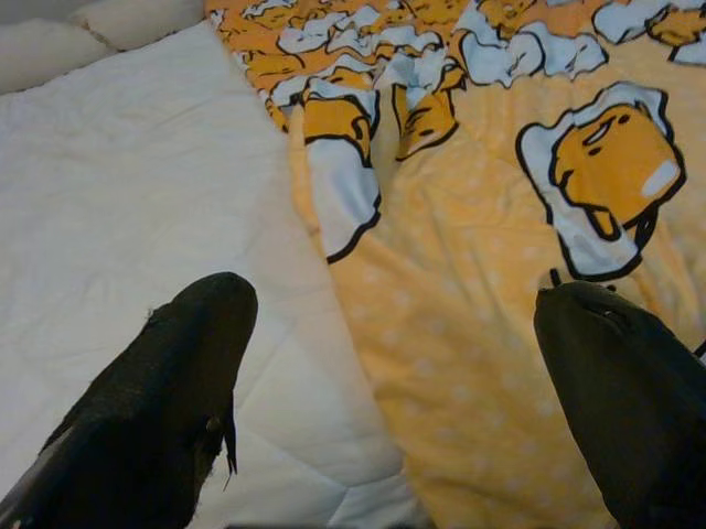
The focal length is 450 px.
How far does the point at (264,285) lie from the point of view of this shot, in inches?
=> 15 inches
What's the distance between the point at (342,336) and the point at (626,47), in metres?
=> 0.47 metres
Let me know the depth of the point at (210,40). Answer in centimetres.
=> 96 centimetres
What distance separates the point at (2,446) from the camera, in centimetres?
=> 33 centimetres
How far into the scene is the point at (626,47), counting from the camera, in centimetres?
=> 51 centimetres
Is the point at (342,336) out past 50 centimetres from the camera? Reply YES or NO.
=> NO
